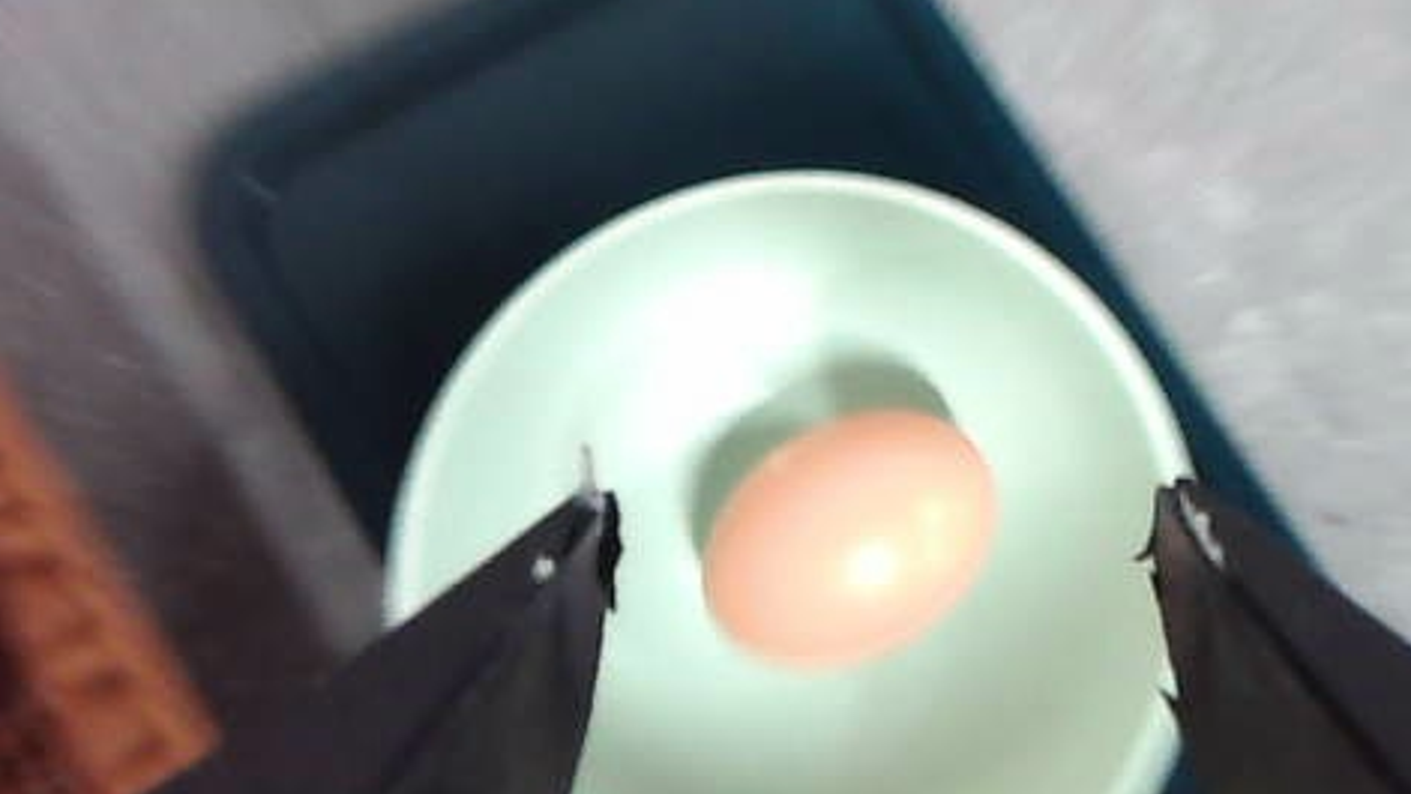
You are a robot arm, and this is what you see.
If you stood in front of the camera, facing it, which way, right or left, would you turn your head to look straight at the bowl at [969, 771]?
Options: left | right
left
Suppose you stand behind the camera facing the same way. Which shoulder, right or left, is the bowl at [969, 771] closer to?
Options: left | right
right
